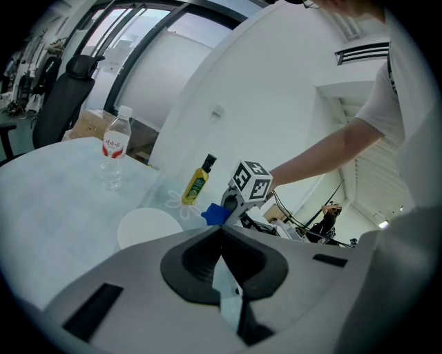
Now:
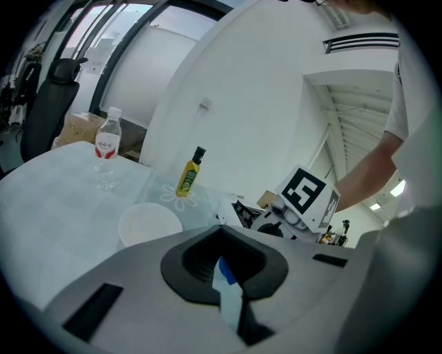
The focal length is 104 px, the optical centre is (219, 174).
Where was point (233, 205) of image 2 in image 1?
[241, 218]
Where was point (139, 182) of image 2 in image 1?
[145, 185]
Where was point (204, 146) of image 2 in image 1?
[215, 155]
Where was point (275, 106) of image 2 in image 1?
[287, 117]
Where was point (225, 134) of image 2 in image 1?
[236, 143]
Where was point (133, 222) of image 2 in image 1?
[134, 227]
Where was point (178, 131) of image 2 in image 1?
[189, 136]
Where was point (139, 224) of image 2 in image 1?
[140, 230]
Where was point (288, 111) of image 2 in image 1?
[300, 123]
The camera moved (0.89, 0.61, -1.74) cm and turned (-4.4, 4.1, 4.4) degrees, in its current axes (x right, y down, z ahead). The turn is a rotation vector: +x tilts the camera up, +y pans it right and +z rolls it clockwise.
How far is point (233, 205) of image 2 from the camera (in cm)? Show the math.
In image 1: (241, 218)
Lens distortion: small
With the camera's turn undone = (241, 218) rotated by (4.4, -4.1, -4.4) degrees = (236, 207)
Shift in x = 236 - 233 = 3 px, too small to triangulate
Depth ≈ 37.1 cm
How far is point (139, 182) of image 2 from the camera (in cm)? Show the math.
In image 1: (145, 185)
Lens distortion: too large to triangulate
Depth ≈ 32.6 cm
